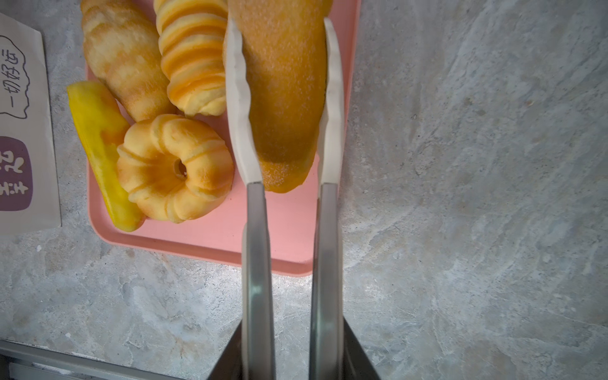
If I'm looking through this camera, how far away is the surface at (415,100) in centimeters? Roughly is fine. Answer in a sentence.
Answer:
I'd say 18 centimetres.
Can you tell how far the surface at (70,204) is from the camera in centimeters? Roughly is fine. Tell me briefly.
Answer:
Somewhere near 26 centimetres.
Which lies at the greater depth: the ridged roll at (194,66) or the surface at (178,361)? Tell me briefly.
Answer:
Farther: the surface at (178,361)
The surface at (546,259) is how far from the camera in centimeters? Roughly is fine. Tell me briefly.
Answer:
Roughly 18 centimetres.
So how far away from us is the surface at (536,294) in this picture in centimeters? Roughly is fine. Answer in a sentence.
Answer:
It's 18 centimetres away.
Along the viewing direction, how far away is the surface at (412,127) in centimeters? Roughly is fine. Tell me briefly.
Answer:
Somewhere near 19 centimetres.
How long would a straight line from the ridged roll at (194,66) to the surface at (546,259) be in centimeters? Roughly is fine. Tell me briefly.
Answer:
roughly 32 centimetres
